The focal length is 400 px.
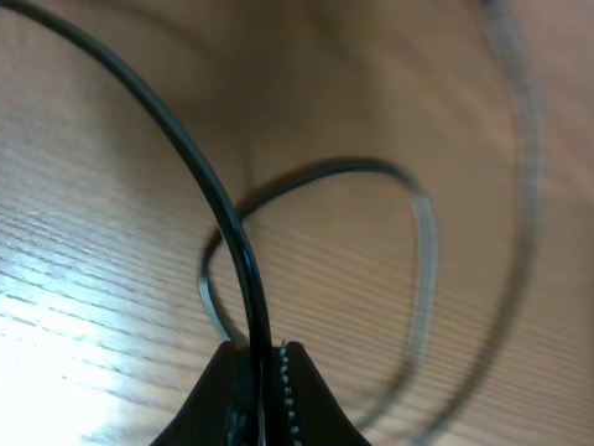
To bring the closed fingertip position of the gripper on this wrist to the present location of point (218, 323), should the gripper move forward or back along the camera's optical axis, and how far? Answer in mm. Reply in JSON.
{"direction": "forward", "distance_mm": 86}

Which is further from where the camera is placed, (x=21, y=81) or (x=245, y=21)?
(x=245, y=21)

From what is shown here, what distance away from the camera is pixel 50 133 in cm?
13.8

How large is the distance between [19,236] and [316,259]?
125mm

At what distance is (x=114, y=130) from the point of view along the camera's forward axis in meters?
0.147

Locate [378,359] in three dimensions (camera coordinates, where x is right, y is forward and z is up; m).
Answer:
(0.044, 0.225, -0.075)

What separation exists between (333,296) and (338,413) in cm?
14.0

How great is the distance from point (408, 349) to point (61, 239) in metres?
0.187

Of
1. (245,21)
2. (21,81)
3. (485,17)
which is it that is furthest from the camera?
(485,17)

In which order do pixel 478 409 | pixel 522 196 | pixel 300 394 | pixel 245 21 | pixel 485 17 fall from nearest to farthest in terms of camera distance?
pixel 300 394, pixel 245 21, pixel 485 17, pixel 522 196, pixel 478 409

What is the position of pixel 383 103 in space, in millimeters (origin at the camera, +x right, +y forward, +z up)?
(40, 193, 56)

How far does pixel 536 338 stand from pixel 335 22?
238 millimetres

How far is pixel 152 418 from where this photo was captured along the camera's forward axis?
0.580 ft

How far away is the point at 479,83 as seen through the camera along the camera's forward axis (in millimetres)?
214

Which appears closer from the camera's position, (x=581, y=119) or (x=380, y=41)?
(x=380, y=41)

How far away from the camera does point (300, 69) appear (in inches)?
6.79

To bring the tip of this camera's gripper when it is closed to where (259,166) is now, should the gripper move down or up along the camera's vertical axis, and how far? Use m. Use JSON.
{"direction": "up", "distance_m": 0.058}

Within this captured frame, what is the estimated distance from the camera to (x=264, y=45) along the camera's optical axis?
164 millimetres

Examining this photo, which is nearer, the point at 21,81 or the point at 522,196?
the point at 21,81

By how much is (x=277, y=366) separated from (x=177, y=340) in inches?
4.16

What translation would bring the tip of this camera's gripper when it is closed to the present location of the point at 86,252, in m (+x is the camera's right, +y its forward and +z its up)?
(-0.074, 0.057, 0.022)

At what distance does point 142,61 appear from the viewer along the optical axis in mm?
146

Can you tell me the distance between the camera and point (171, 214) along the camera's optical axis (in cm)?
16.2

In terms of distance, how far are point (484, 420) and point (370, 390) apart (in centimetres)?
10.1

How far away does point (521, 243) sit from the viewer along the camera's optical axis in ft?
0.825

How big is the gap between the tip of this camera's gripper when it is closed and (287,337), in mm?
106

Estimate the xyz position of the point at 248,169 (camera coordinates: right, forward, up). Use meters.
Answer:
(-0.021, 0.172, 0.023)
